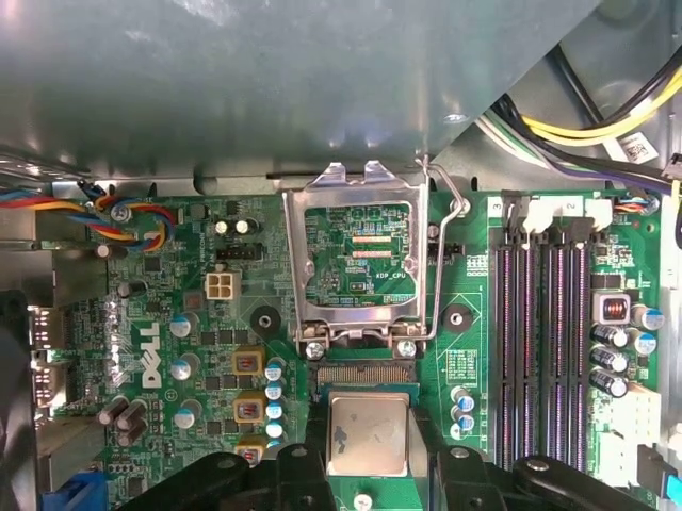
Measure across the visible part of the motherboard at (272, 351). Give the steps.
True size ~ 23.3 cm
Edge pixels: (49, 353), (655, 349)
Apparent size = sqrt((655 - 49)**2 + (353 - 349)**2) = 606 px
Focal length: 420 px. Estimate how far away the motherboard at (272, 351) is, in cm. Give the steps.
Depth = focal length * true size / apparent size = 420 * 23.3 / 606 = 16.1 cm
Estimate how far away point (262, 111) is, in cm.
8.7
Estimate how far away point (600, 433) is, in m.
0.165
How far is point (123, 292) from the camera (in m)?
0.154
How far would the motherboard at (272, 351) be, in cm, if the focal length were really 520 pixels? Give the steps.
Depth = focal length * true size / apparent size = 520 * 23.3 / 606 = 20.0 cm
